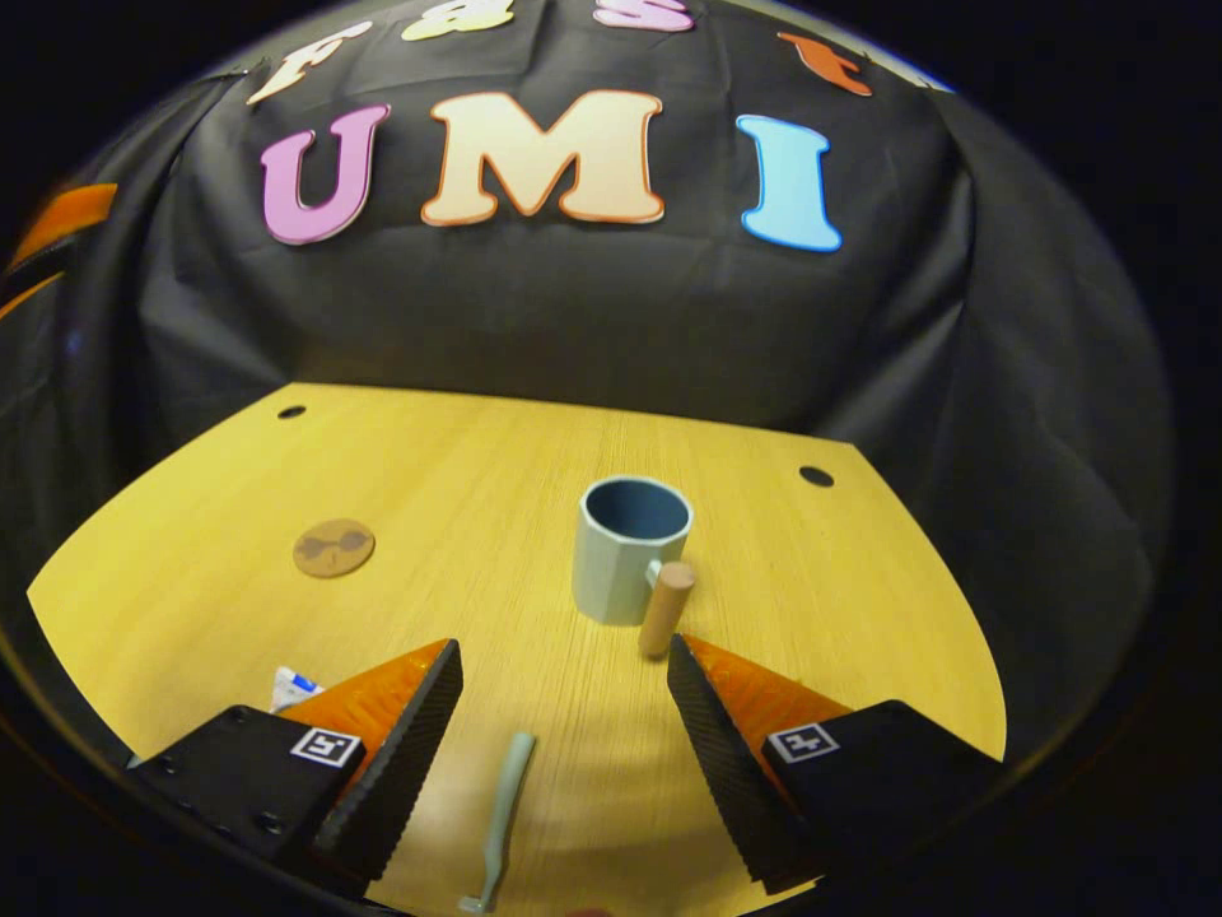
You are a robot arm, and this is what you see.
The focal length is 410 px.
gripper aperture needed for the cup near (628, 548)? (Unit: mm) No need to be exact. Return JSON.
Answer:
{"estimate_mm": 70}
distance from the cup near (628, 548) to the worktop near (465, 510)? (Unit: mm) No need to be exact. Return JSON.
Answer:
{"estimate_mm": 223}
